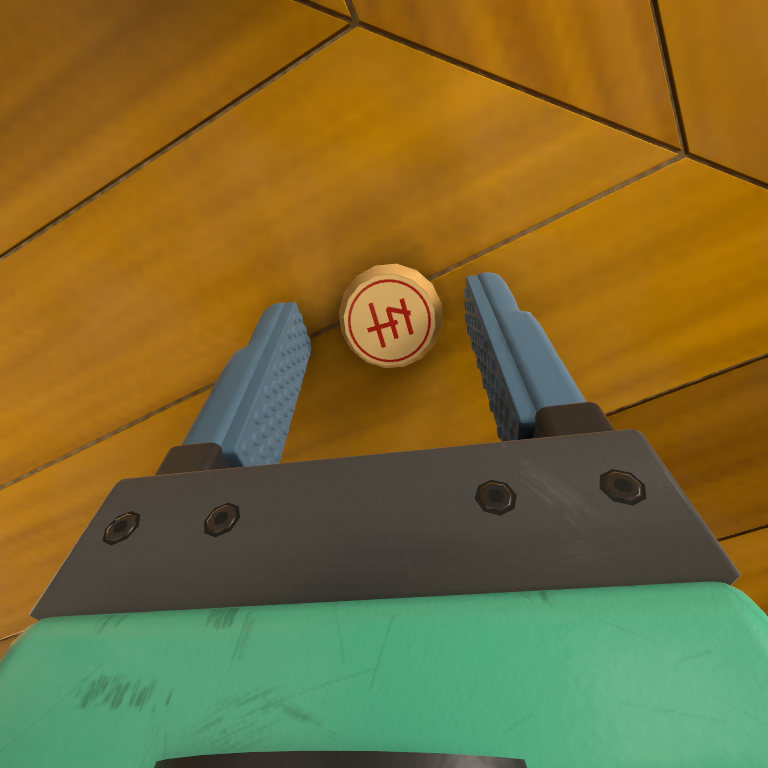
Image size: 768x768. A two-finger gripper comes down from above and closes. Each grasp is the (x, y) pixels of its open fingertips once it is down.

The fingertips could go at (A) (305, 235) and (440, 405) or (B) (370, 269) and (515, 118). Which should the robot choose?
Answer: A

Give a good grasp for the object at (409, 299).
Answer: [[311, 285], [471, 338]]

